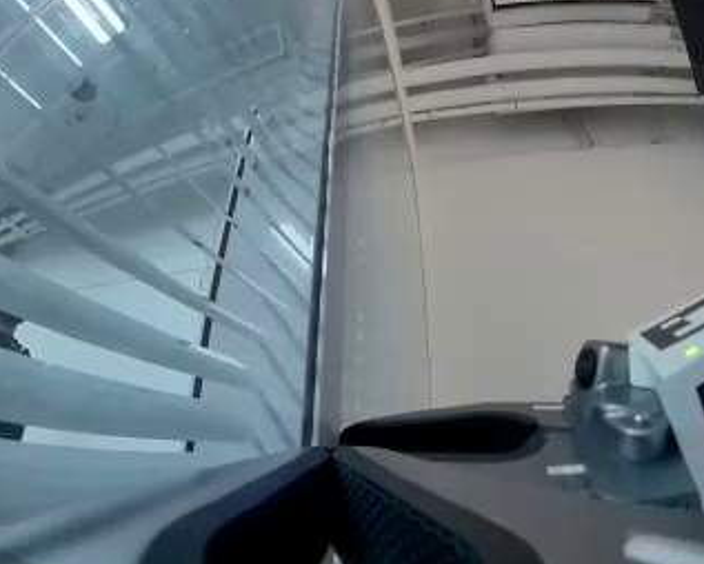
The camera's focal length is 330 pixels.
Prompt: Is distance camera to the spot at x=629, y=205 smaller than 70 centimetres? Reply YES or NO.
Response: NO

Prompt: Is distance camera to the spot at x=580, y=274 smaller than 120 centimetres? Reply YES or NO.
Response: NO

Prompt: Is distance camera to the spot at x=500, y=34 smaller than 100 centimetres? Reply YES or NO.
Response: NO

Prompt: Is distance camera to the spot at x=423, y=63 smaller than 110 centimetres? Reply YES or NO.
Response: NO

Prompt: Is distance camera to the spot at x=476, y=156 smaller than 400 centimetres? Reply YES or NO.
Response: YES

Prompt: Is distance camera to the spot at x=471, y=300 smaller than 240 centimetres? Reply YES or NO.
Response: YES

